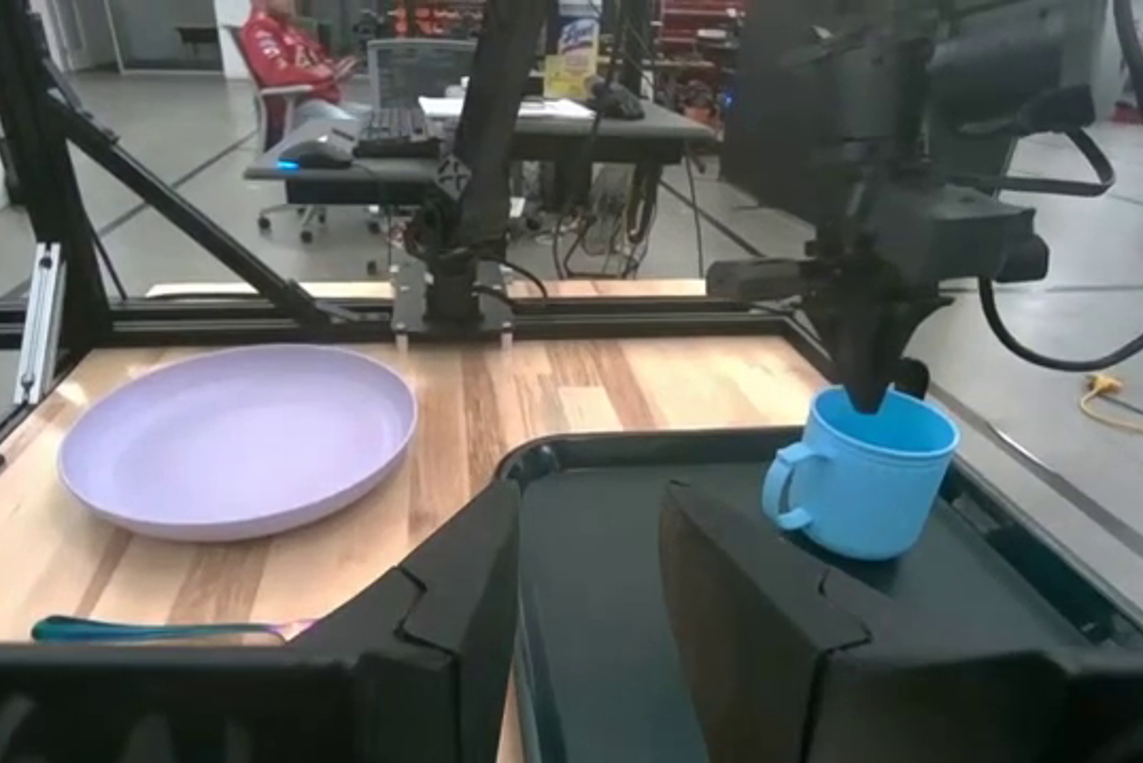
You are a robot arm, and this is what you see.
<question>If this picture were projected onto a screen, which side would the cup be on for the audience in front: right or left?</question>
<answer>right</answer>
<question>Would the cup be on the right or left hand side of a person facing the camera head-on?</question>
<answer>left</answer>
